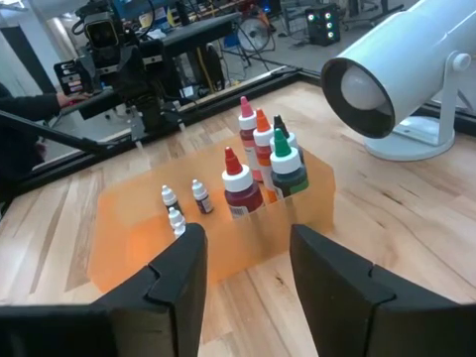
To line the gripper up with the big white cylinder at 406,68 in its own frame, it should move 17.9 cm right and 4.8 cm up.
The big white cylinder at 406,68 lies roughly 30.9 cm from the fingertips.
